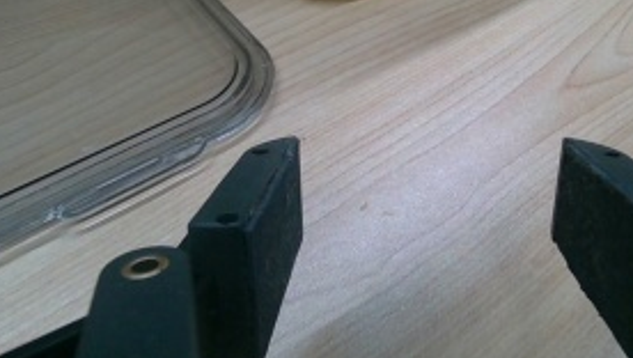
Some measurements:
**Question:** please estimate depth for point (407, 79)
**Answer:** 173 mm

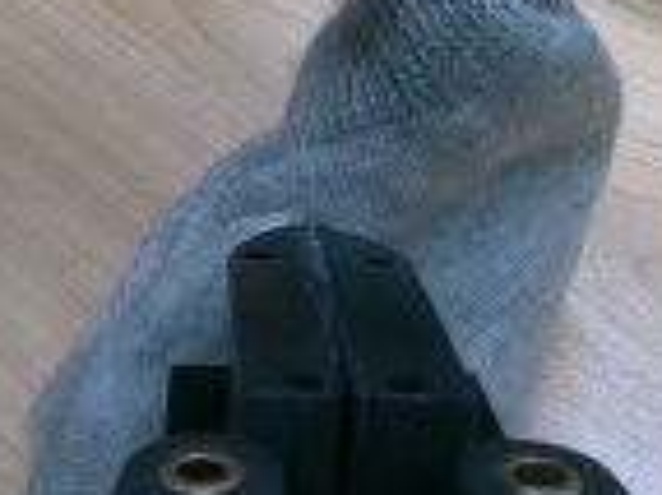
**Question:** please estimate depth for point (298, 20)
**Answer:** 178 mm

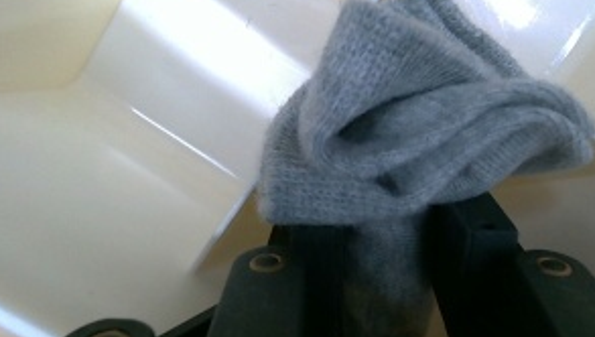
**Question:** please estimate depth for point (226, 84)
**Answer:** 127 mm

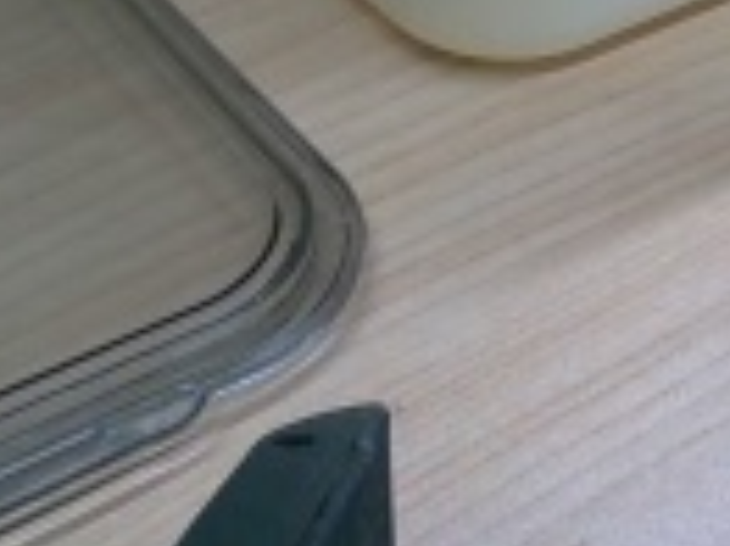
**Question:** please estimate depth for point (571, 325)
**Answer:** 170 mm

